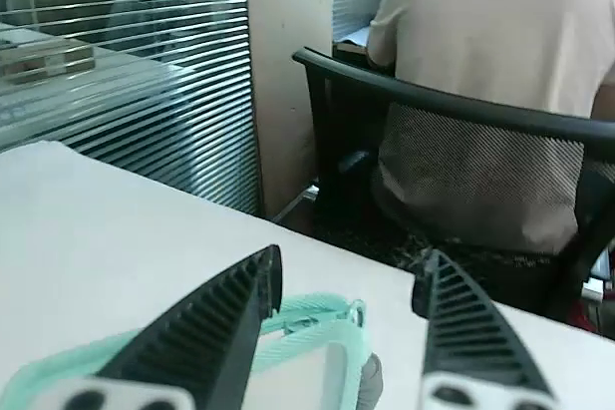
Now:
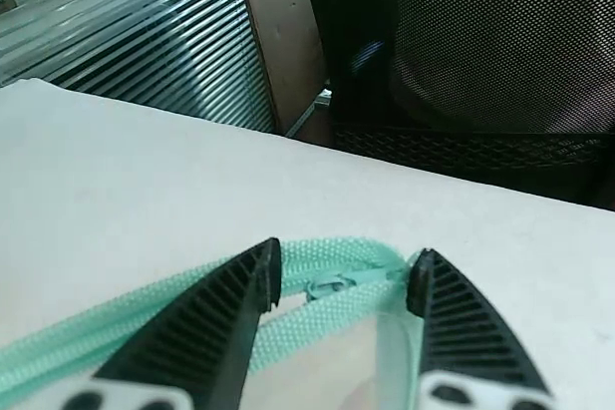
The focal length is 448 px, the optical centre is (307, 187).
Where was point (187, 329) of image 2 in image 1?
on the gripper
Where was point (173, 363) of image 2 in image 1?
on the gripper
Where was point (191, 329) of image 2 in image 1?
on the gripper
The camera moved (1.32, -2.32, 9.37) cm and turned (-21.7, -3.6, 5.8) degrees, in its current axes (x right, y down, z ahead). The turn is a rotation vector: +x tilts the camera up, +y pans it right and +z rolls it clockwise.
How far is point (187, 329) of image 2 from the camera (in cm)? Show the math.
Match in image 1: it moves with the camera, so can't triangulate
Depth ≈ 9.7 cm
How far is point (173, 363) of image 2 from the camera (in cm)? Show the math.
Match in image 1: it moves with the camera, so can't triangulate
Depth ≈ 8.8 cm
